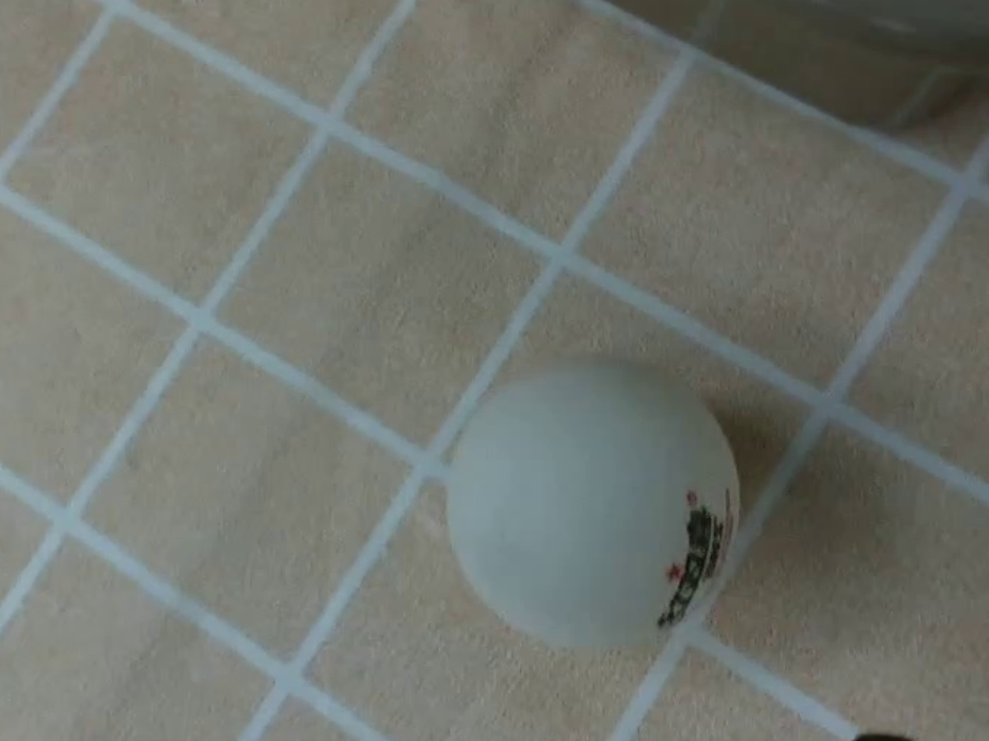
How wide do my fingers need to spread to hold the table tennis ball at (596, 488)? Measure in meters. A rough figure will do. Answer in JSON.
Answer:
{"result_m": 0.04}
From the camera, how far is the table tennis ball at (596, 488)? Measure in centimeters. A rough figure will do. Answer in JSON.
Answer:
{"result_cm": 17}
